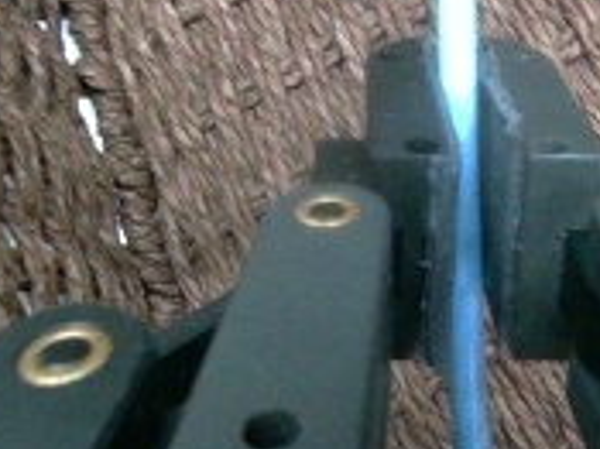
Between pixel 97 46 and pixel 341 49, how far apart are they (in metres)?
0.06

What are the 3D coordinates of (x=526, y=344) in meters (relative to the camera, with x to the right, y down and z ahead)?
(0.028, 0.015, 0.089)

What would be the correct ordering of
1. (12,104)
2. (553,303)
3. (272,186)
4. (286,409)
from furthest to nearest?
(272,186)
(12,104)
(553,303)
(286,409)

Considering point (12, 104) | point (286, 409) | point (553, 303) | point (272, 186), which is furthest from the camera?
point (272, 186)

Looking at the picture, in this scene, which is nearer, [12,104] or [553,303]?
[553,303]

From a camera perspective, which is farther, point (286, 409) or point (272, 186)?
point (272, 186)

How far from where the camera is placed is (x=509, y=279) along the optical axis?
8.7cm

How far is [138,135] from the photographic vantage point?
185mm

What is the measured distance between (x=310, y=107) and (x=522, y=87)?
8.2cm

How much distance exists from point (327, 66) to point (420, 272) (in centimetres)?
9.5

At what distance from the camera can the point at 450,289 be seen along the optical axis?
9.1 centimetres

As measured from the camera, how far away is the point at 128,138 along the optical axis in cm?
18.5

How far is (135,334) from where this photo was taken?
68mm

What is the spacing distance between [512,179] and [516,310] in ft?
0.05

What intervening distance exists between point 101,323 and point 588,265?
4.9cm

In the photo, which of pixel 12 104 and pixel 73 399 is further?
pixel 12 104

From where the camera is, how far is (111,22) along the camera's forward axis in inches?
7.52

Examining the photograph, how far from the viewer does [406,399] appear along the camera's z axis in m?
0.16

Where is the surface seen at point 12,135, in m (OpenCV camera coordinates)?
(-0.053, -0.017, 0.148)

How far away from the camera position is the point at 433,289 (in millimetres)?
89

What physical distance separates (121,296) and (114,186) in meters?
0.03

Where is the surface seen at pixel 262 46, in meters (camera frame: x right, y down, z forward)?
(-0.009, -0.043, 0.179)

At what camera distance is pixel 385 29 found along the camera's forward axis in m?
0.17
